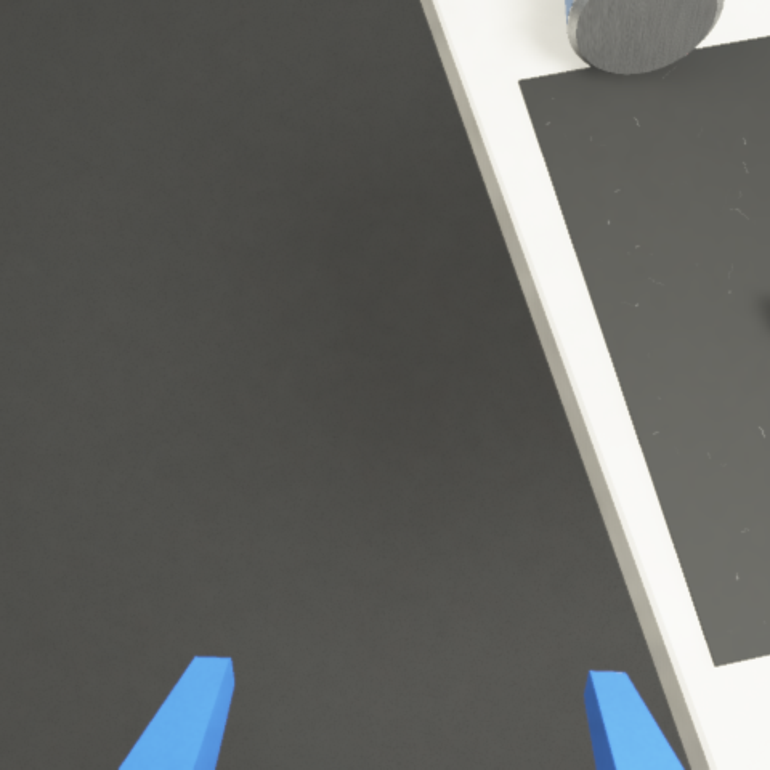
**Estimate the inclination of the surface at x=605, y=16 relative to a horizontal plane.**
90°

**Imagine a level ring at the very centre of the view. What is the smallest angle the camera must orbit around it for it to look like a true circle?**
22°

